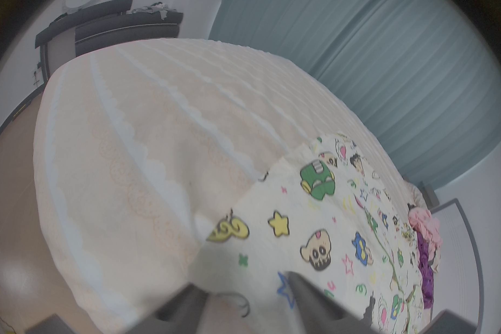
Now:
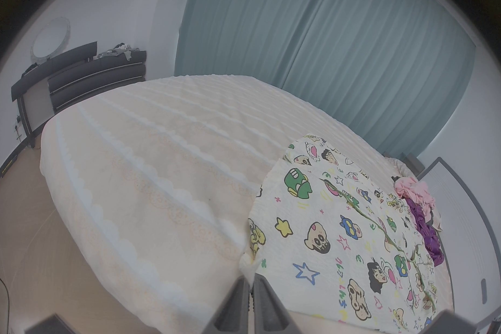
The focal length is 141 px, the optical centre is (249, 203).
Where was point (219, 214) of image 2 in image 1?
[197, 210]
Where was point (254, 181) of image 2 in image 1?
[262, 170]
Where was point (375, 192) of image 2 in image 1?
[394, 218]
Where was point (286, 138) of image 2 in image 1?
[313, 129]
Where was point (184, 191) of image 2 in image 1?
[159, 165]
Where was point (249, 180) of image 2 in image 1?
[255, 168]
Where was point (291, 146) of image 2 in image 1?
[319, 139]
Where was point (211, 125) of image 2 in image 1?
[227, 90]
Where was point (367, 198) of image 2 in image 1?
[385, 223]
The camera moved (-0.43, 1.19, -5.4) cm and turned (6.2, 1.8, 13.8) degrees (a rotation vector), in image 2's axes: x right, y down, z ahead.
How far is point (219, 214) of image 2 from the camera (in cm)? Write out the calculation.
In image 1: (197, 210)
Lens distortion: small
Without the rotation = (197, 210) rotated by (-6.2, -1.8, -13.8) degrees = (196, 239)
Parallax in y = 239 − 214 = 25 px
Pixels from centre = 239 − 203 = 36 px
Depth = (focal length × move down − pixels from centre × move ahead) ÷ parallax = (141 × 1.19 − 36 × (-5.4)) ÷ 25 = (167.79 − (-194.4)) ÷ 25 = 362.19 ÷ 25 = 14.5 cm
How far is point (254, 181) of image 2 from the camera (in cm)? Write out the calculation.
In image 1: (262, 170)
Lens distortion: small
Without the rotation = (262, 170) rotated by (-6.2, -1.8, -13.8) degrees = (251, 184)
Parallax in x = 251 − 254 = -3 px, too small to triangulate
Depth by eye ≈ 19.7 cm
